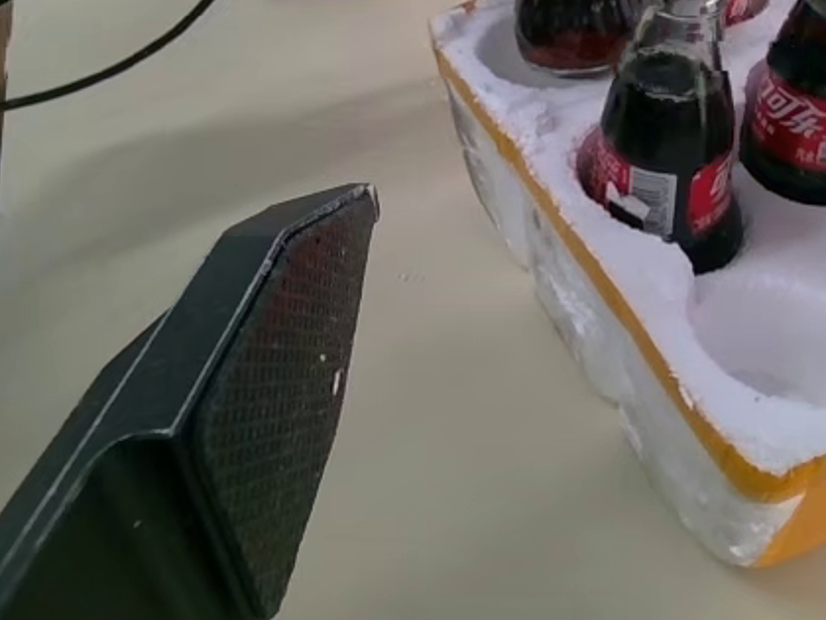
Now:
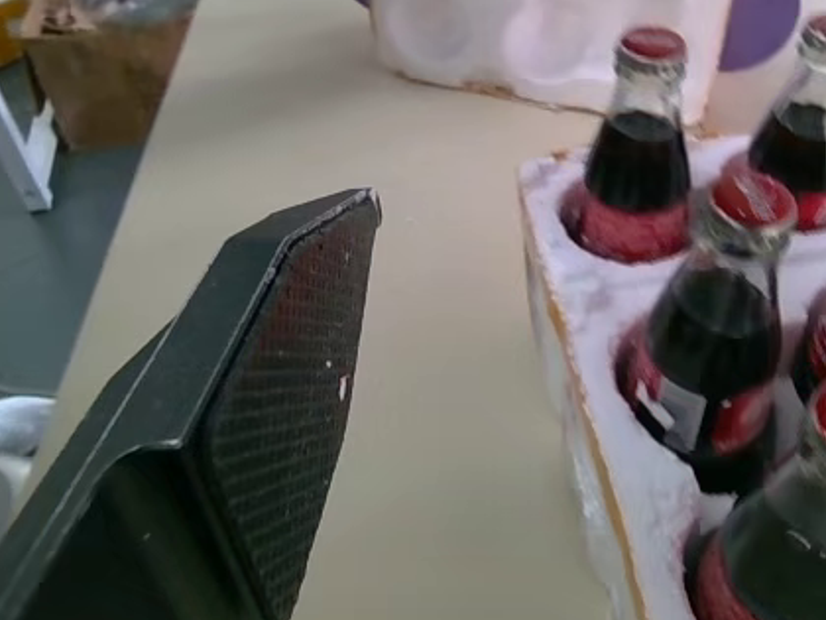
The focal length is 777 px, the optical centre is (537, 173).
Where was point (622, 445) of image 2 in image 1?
[607, 237]
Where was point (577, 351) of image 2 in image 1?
[538, 169]
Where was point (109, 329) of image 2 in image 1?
[22, 298]
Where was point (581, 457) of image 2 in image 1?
[563, 277]
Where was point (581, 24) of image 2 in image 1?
out of view
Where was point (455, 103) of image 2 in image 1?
[335, 6]
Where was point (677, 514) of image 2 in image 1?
[676, 285]
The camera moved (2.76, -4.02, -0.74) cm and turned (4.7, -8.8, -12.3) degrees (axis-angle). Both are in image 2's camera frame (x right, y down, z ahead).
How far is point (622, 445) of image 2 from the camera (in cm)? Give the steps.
In image 1: (607, 237)
Lens distortion: small
With the camera's turn undone = (607, 237) rotated by (-4.7, 8.8, 12.3) degrees = (708, 331)
Shift in y = 331 - 445 = -114 px
Pixels from centre = 331 - 173 = 158 px
Depth = (focal length · move down - pixels from centre · move ahead) / shift = (777 · (-4.02) - 158 · (-0.74)) / (-114) = (-3123.54 - (-116.92)) / (-114) = -3006.62 / (-114) = 26.4 cm
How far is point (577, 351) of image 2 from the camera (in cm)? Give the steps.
In image 1: (538, 169)
Lens distortion: small
With the camera's turn undone = (538, 169) rotated by (-4.7, 8.8, 12.3) degrees = (652, 246)
Shift in y = 246 - 351 = -105 px
Pixels from centre = 246 - 173 = 73 px
Depth = (focal length · move down - pixels from centre · move ahead) / shift = (777 · (-4.02) - 73 · (-0.74)) / (-105) = (-3123.54 - (-54.02)) / (-105) = -3069.52 / (-105) = 29.2 cm
